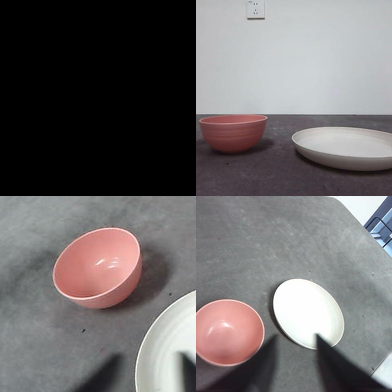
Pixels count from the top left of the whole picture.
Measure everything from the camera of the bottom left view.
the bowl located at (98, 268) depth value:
534 millimeters
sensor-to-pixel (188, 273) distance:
477 millimeters
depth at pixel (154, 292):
482 millimeters
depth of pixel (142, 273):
510 millimeters
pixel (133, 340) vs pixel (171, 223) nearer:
pixel (133, 340)
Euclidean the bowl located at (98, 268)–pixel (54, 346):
125 millimeters
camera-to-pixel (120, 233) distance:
502 millimeters
